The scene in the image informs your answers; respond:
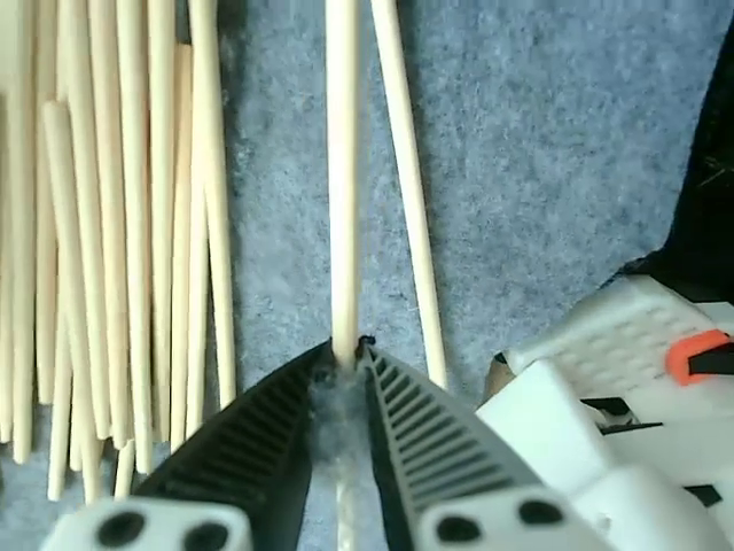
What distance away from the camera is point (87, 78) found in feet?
0.43

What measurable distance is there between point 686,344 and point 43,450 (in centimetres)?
24.1

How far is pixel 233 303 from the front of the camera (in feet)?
0.56

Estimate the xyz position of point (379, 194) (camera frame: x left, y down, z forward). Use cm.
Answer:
(-0.4, -2.4, 15.5)

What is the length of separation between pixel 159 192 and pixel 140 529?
0.329 feet

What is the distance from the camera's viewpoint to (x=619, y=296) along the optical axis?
0.17 m

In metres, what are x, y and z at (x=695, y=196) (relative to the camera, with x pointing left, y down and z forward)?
(-0.104, -0.024, 0.163)

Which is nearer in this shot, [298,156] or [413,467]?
[413,467]

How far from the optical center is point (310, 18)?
130 millimetres

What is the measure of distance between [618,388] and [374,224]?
0.360ft

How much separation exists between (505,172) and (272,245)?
0.07 metres

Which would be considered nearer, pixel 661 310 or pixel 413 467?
pixel 413 467

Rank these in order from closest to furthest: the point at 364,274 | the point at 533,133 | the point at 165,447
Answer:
1. the point at 533,133
2. the point at 364,274
3. the point at 165,447

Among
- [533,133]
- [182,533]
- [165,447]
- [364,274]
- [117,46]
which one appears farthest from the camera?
[165,447]

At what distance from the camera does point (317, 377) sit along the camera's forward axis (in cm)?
11.5

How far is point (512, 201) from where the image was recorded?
0.525 ft

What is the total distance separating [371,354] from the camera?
0.12 m

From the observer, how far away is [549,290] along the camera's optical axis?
17.7 cm

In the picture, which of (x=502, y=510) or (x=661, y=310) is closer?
(x=502, y=510)

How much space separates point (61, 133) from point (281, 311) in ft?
0.27

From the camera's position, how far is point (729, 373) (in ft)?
0.60

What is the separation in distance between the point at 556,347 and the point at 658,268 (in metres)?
0.04

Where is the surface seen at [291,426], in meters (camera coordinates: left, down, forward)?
(0.014, 0.029, 0.100)
